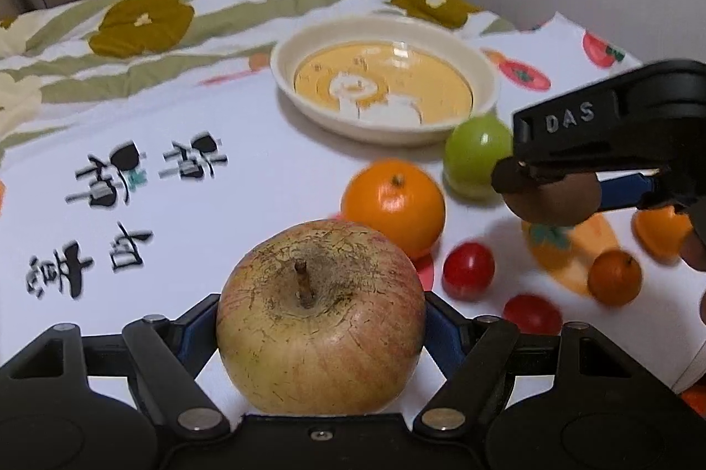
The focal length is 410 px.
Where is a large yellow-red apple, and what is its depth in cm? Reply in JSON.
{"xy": [322, 321], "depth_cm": 10.9}
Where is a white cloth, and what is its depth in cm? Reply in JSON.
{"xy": [219, 93], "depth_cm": 36.1}
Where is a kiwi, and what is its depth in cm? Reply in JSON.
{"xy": [556, 199], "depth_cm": 18.9}
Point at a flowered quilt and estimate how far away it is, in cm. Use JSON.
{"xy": [51, 56], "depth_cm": 76.0}
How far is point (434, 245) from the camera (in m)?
0.253
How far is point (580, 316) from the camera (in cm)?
21.5
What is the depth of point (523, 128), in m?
0.137
